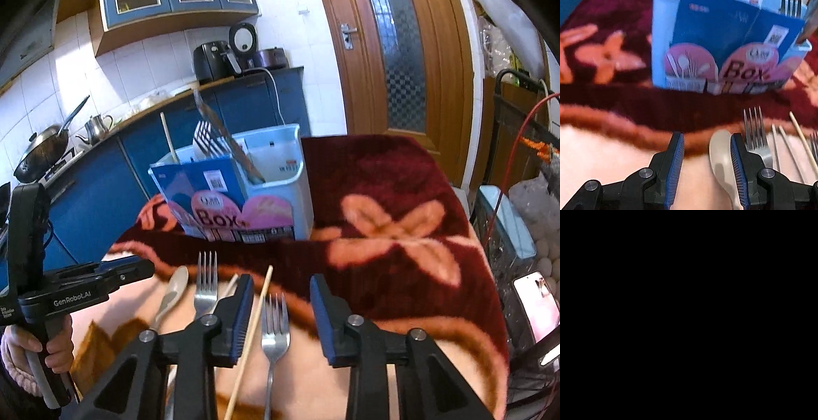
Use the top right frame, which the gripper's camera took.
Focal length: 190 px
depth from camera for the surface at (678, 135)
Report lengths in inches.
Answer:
5
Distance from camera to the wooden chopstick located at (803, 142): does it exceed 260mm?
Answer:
No
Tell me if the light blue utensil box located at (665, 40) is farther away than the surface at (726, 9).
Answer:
Yes
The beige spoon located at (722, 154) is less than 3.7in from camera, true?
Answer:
No
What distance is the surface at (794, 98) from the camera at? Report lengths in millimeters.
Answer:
227
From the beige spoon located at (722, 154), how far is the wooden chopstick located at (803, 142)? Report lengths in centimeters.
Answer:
10
